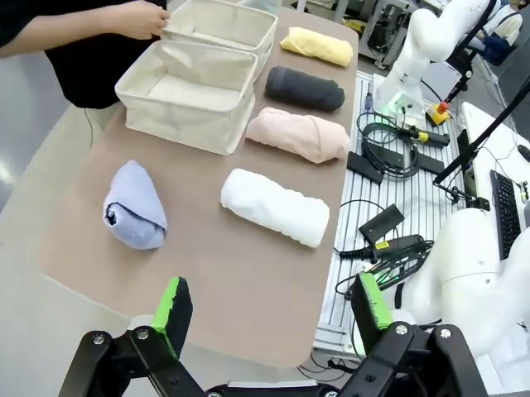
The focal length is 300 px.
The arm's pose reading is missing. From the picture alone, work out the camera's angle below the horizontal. 62°
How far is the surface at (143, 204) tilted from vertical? 25°
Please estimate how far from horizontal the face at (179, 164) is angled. 0°
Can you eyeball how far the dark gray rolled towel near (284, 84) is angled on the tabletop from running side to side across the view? 9°
